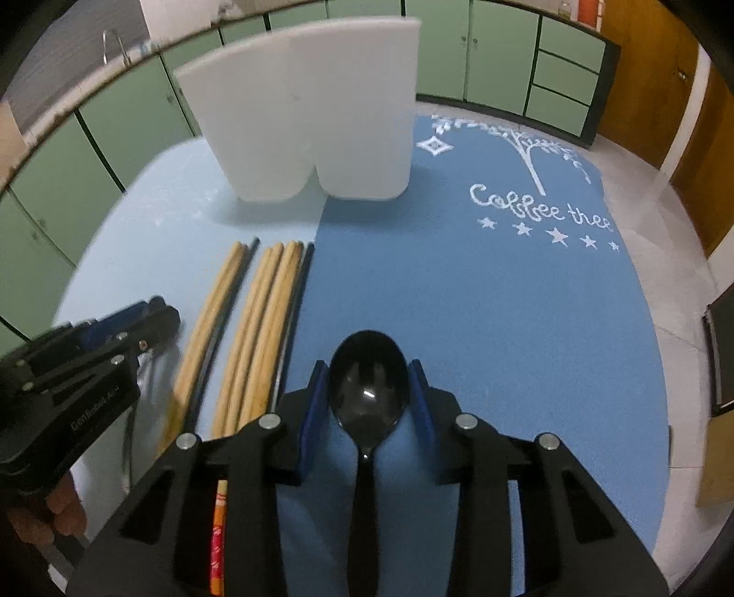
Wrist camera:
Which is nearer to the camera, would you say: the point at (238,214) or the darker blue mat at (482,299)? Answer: the darker blue mat at (482,299)
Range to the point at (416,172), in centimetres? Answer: about 20.3 centimetres
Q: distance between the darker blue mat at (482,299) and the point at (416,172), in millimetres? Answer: about 118 millimetres
